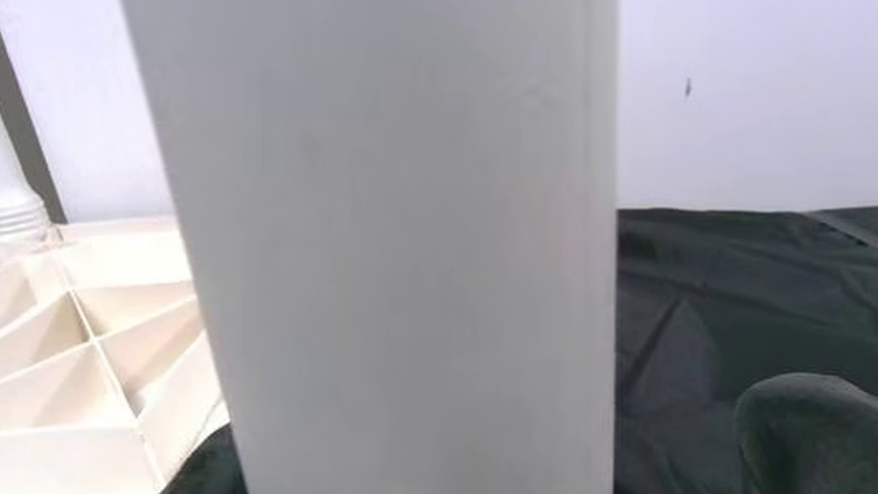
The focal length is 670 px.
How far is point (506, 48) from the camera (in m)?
0.045
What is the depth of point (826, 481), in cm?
7.8
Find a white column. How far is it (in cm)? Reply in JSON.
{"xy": [387, 125], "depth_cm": 4.7}
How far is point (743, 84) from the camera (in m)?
0.484
